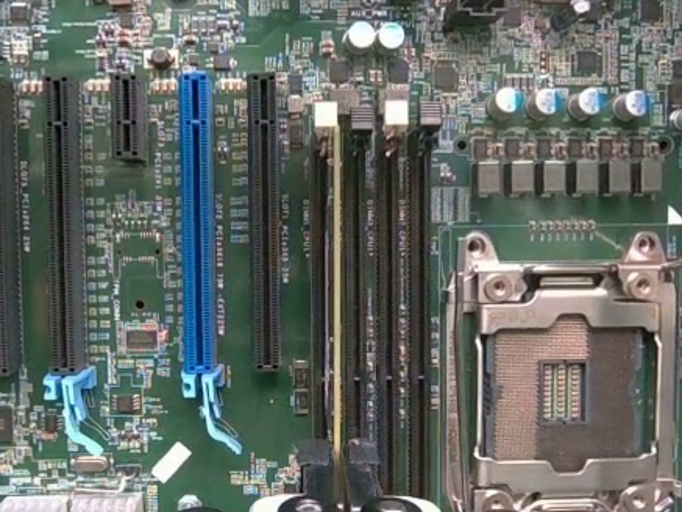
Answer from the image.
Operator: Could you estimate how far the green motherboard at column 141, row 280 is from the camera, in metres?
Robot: I'd say 0.192 metres.
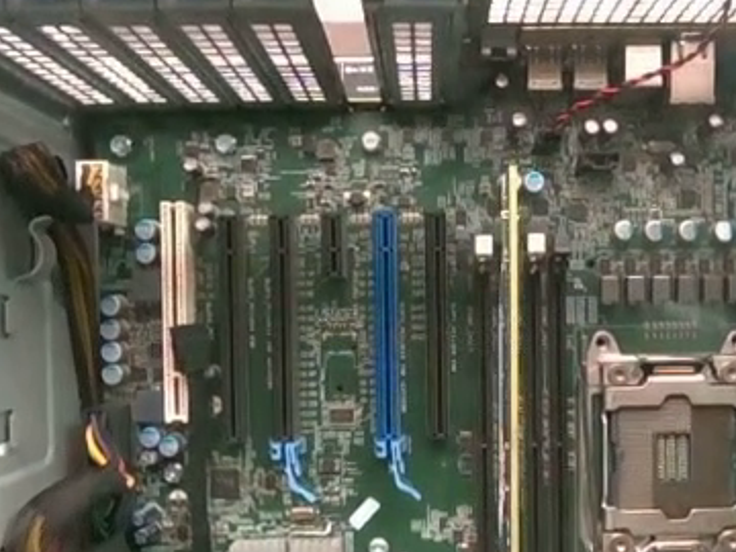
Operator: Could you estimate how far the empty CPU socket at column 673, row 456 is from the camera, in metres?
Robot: I'd say 0.313 metres.
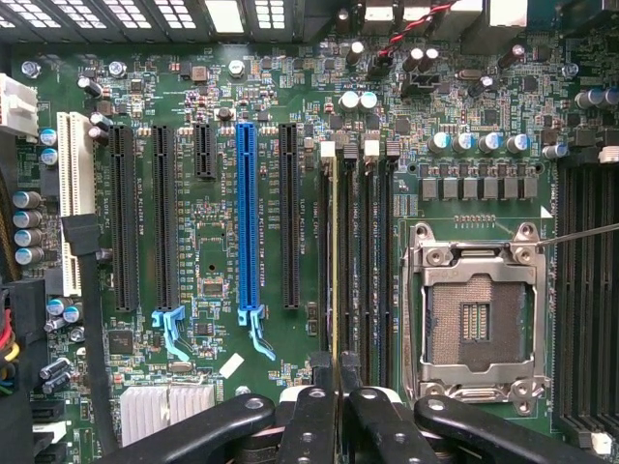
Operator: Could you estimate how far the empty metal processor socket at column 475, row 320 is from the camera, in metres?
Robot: I'd say 0.198 metres.
